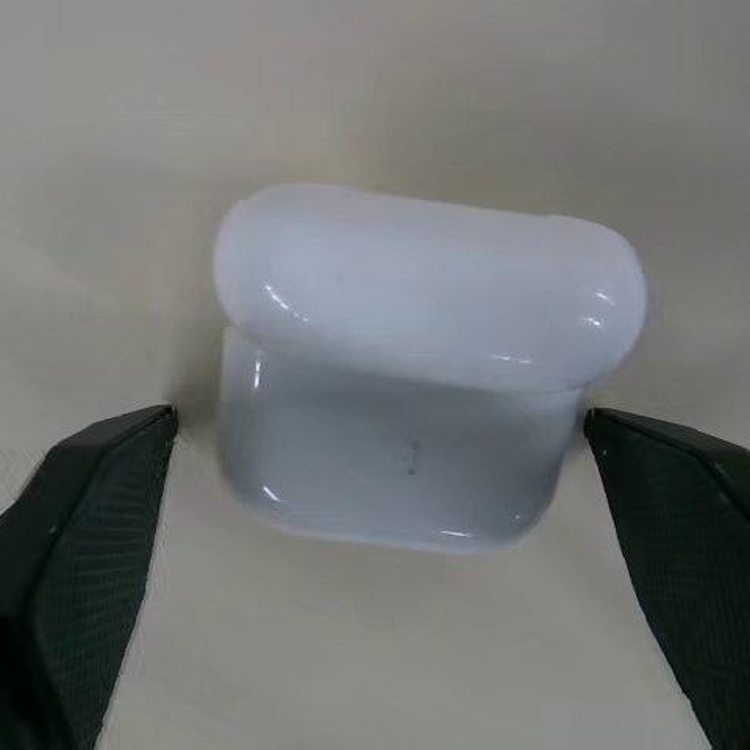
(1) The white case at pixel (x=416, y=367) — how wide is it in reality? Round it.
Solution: I'd say 5 centimeters.
